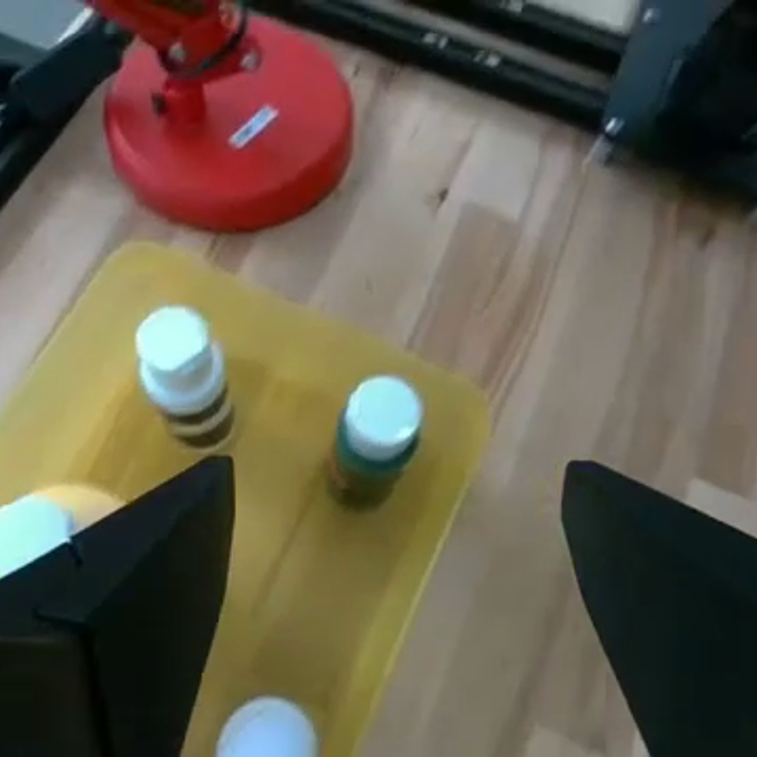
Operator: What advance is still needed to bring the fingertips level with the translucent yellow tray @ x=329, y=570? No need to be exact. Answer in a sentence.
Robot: To be level with the translucent yellow tray @ x=329, y=570, the gripper must still advance 0.18 meters.
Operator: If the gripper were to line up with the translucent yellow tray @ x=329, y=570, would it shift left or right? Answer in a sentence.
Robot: Relative to the end effector, the translucent yellow tray @ x=329, y=570 falls on the left.
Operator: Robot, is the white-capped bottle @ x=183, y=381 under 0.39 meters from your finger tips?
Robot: Yes
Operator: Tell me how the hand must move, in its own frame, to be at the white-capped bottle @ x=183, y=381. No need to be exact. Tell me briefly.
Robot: It's 0.07 meters left, 0.03 meters down and 0.15 meters forward.
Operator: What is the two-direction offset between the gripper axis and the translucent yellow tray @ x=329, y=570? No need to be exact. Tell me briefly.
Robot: Move the gripper 0.02 meters left and 0.14 meters down.
